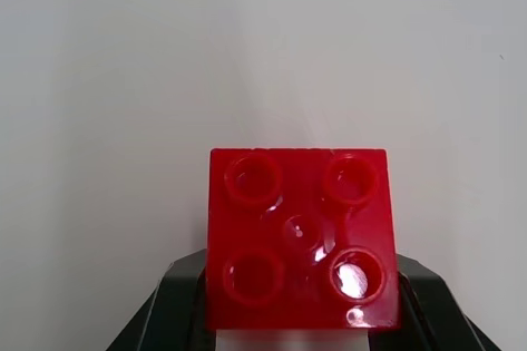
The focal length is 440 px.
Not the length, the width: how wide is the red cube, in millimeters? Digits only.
32
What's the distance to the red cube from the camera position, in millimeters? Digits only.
75
